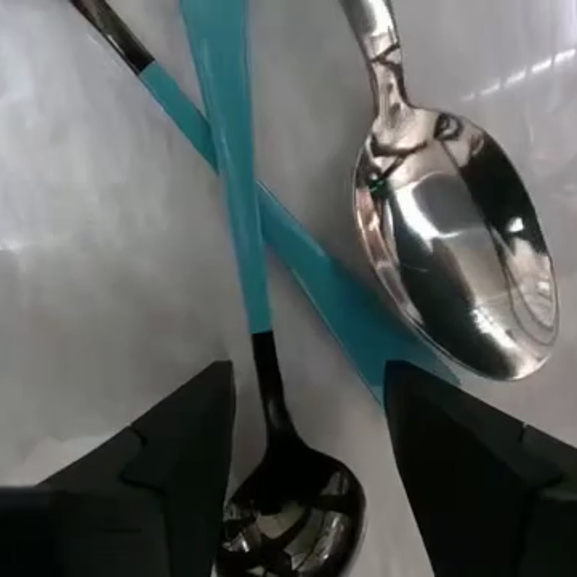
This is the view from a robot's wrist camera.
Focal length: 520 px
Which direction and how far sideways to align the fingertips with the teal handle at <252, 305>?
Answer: left by 0.4 in
